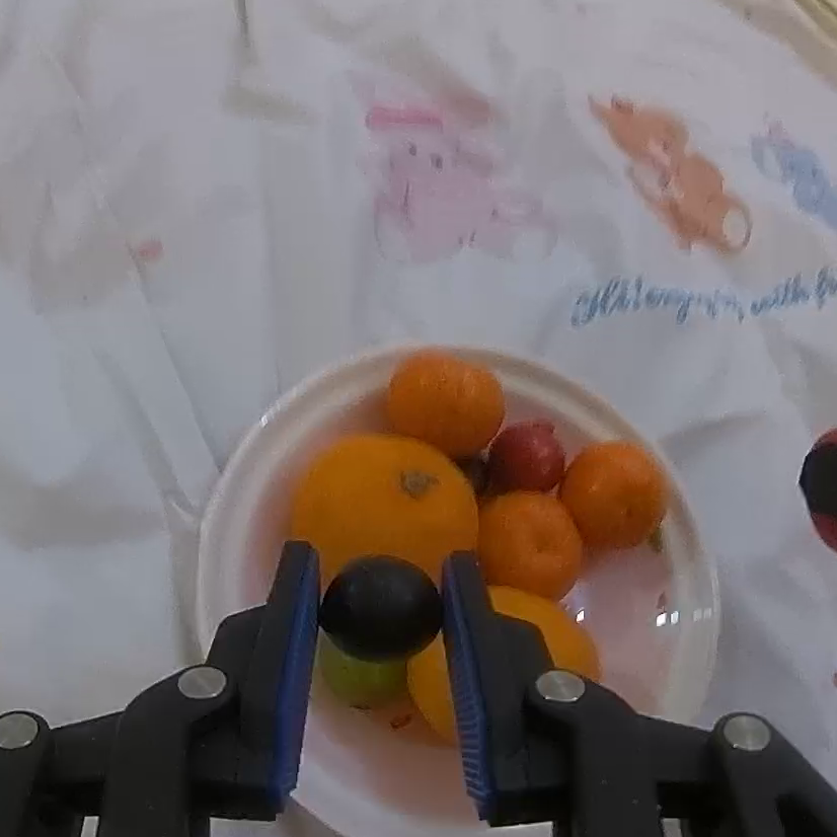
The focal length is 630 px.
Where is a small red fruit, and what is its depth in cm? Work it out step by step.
Location: (527, 456)
Endpoints: (488, 457), (565, 455)
Apparent size = √((565 - 488)² + (457 - 455)²) = 77 px
Physical size ≈ 3.0 cm
Distance from the camera = focal length × physical size / apparent size = 630 × 3.0 / 77 = 24.5 cm
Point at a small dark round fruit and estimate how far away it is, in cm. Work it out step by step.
Location: (381, 607)
Endpoints: (341, 650), (421, 570)
Apparent size = √((421 - 341)² + (650 - 570)²) = 113 px
Physical size ≈ 2.2 cm
Distance from the camera = focal length × physical size / apparent size = 630 × 2.2 / 113 = 12.3 cm
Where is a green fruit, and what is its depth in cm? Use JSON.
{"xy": [364, 685], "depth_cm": 18.8}
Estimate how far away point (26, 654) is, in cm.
17.2
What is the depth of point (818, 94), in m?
0.479
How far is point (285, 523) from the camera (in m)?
0.213
